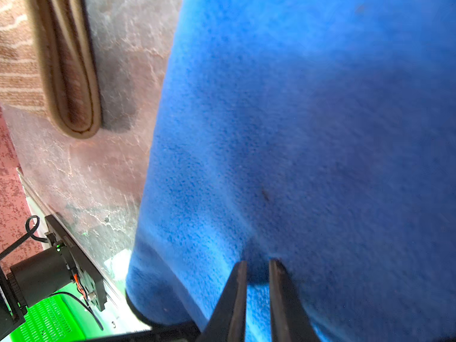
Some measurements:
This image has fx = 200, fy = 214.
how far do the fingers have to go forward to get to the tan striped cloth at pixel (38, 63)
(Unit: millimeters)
Approximately 80 mm.
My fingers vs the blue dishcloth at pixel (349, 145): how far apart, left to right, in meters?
Just about 0.030 m to the right.
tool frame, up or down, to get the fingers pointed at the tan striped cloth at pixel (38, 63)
It's up.
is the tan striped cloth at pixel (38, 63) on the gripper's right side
No.
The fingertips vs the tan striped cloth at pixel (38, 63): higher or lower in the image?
In the image, the fingertips appear lower than the tan striped cloth at pixel (38, 63).
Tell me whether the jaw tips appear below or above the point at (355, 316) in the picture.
In the picture, the jaw tips are above the point at (355, 316).
